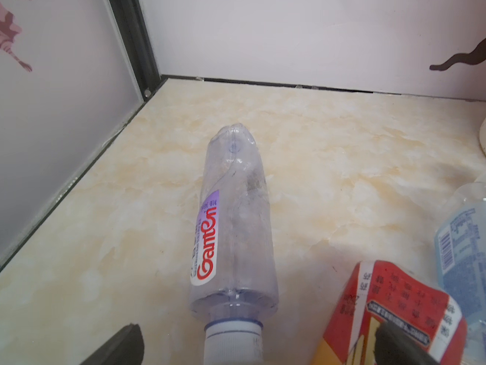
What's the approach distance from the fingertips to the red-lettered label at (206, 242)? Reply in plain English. 6.6 cm forward.
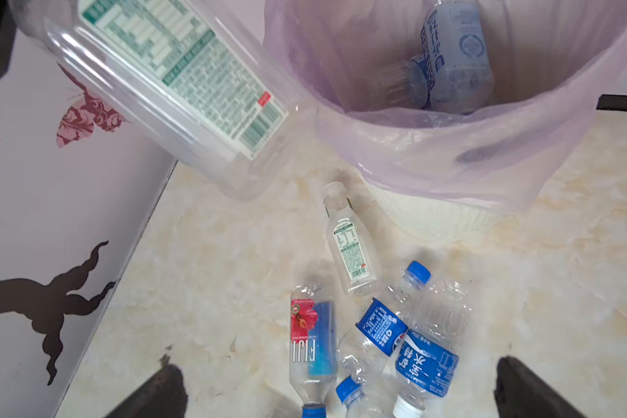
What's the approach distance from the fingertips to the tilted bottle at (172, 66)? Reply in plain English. 7.1 cm forward.
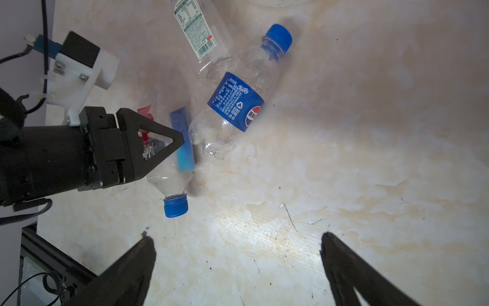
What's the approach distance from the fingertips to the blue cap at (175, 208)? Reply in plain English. 10.2 cm forward.
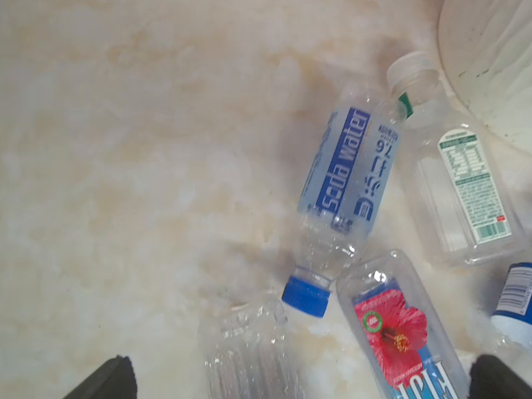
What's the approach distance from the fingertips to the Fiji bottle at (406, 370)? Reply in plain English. 8.8 cm forward.
